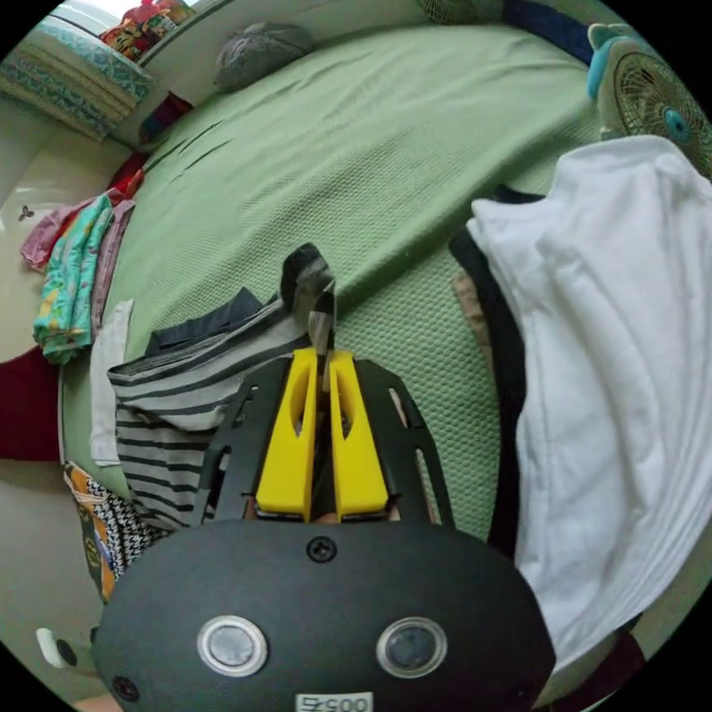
How far does the camera sit from the point at (174, 175), in centimetres? 45.5
How far does the camera sit from the point at (276, 483), in centimetres? 6.1
How far does the camera sit from the point at (200, 311), in centimetres? 29.5
How far does the camera sit from the point at (102, 352), in centimetres? 39.0
How far does the camera sit from the point at (527, 275), in centimetres? 10.1
